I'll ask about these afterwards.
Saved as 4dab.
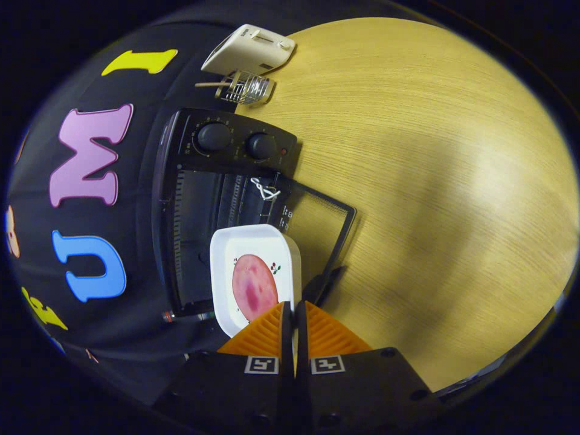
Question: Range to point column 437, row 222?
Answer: About 6.2 inches

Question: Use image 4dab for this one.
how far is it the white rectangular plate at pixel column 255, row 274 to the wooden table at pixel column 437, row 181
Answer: About 8.7 inches

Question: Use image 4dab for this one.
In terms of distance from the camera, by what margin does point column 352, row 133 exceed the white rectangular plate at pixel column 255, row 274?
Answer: About 1.9 inches

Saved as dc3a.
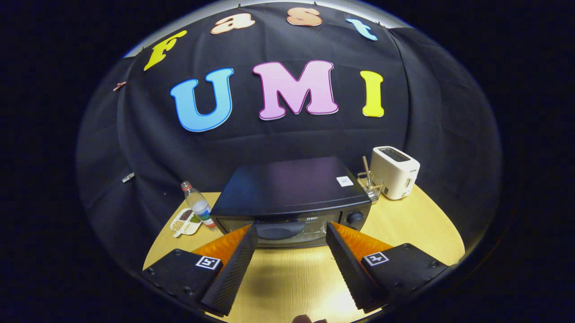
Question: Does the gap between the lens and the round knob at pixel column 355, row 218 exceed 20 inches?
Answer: No

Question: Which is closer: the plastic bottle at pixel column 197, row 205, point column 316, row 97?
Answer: The plastic bottle at pixel column 197, row 205

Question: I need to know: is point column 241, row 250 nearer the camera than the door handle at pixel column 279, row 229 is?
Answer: Yes

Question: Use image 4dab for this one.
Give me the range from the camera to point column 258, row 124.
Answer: About 8.8 inches

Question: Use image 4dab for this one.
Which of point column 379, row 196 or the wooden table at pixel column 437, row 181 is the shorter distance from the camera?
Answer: The wooden table at pixel column 437, row 181

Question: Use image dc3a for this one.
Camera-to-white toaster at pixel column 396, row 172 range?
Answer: About 15.9 inches

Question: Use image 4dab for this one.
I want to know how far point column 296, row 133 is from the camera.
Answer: About 11.9 inches

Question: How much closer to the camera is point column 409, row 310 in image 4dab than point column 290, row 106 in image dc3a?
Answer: 17.3 inches

